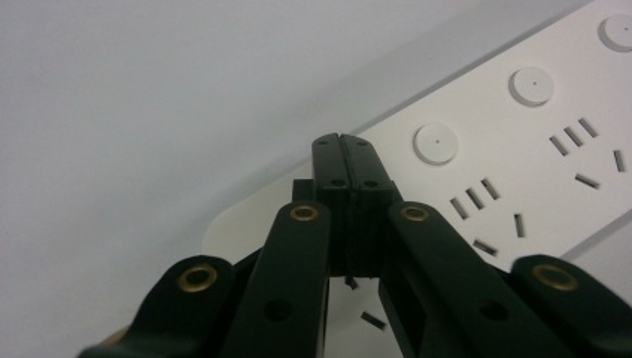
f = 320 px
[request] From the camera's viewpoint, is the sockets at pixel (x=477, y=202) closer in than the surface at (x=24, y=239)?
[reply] yep
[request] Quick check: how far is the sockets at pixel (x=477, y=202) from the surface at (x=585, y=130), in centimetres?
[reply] About 4.8 cm, straight-line.
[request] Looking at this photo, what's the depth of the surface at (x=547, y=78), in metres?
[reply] It's about 0.115 m away.
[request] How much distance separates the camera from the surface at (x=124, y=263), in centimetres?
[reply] 13.2 cm from the camera.
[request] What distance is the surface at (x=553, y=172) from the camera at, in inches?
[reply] I'd say 4.2 in.
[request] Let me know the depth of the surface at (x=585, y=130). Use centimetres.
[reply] I'd estimate 11.1 cm.
